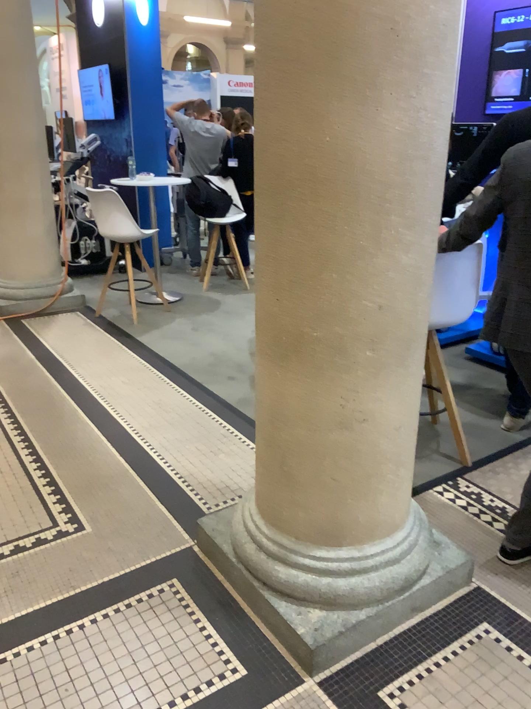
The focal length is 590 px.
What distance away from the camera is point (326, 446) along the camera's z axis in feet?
5.70

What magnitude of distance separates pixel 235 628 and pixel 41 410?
79.8 inches

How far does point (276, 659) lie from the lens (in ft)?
5.87

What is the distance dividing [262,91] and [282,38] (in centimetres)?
13

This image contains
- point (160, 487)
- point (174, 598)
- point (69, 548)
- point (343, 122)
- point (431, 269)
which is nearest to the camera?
point (343, 122)

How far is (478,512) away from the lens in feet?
8.09

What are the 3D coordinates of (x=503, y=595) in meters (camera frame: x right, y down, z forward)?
(0.81, 0.83, 2.03)

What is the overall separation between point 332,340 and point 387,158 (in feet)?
1.61

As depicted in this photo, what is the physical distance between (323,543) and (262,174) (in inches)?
44.3

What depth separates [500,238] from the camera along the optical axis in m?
1.95

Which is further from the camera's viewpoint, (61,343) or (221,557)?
(61,343)

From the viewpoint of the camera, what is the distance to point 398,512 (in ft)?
6.28

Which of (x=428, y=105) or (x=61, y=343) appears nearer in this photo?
(x=428, y=105)

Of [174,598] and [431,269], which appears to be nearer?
[431,269]

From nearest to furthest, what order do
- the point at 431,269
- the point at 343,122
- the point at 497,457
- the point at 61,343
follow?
the point at 343,122 < the point at 431,269 < the point at 497,457 < the point at 61,343

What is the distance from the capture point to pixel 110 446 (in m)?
3.02

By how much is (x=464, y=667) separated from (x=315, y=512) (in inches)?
24.7

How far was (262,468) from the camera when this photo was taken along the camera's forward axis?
1.91 meters

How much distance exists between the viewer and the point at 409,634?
187 cm

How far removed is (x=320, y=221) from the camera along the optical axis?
4.99 ft

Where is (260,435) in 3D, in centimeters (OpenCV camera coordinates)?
(-2, 26, 187)

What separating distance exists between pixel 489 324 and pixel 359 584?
95 cm

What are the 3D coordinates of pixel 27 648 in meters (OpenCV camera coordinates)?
(-0.74, 0.92, 1.84)
